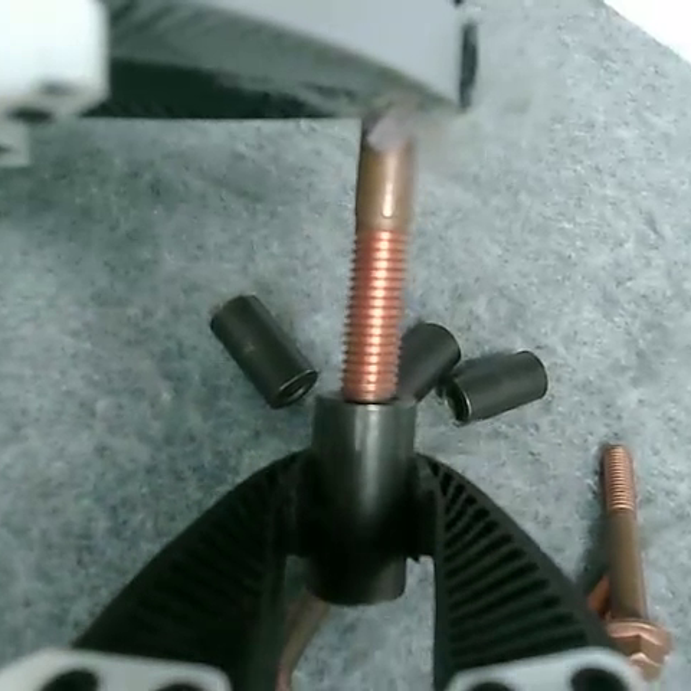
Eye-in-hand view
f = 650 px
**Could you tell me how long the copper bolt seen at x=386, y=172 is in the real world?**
46 millimetres.

